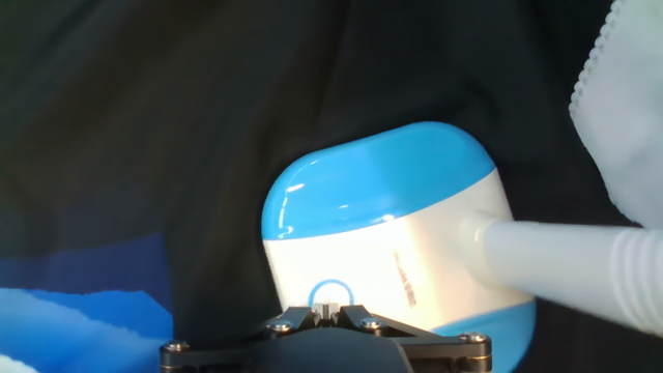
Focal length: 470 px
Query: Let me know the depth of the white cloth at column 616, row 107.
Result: About 321 millimeters.
